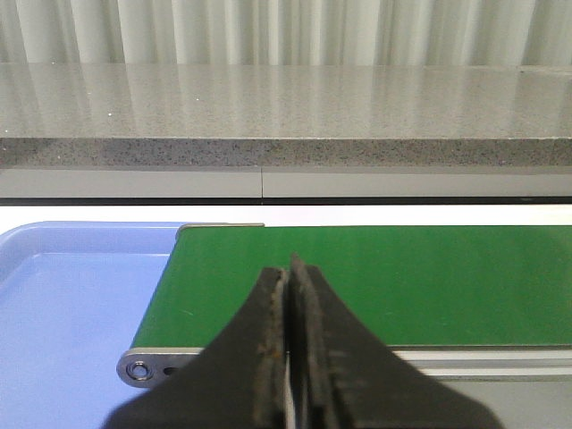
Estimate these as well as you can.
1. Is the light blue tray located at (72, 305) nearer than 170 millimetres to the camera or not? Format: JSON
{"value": false}
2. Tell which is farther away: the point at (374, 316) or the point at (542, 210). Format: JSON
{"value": "point at (542, 210)"}
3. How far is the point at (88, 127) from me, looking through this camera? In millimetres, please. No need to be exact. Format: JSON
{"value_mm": 589}
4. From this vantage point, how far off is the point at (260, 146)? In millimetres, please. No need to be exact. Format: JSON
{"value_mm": 561}
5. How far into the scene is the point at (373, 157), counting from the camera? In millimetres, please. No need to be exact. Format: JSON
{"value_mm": 571}
